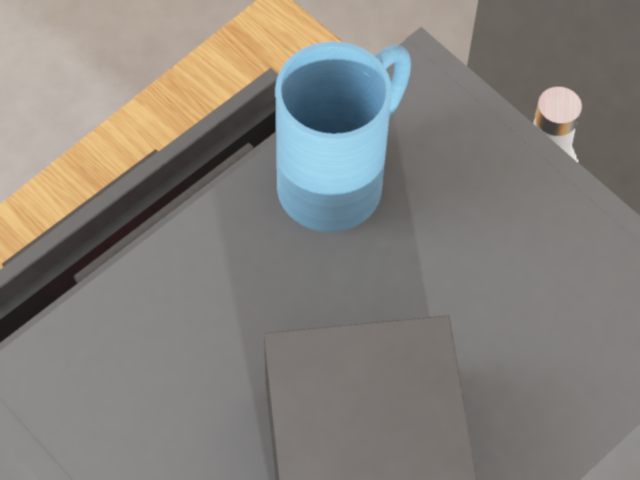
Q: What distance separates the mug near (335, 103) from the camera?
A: 37.9 inches
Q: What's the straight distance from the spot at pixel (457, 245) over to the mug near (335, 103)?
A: 4.5 inches
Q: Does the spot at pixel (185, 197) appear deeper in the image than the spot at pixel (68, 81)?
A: no
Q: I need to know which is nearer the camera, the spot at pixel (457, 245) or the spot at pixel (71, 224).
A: the spot at pixel (457, 245)
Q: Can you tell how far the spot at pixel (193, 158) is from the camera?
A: 47.8 inches
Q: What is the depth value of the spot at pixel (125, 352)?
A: 36.8 inches
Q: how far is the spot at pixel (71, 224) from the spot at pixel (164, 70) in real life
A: 43.9 inches
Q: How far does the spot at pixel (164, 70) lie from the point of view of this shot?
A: 88.6 inches
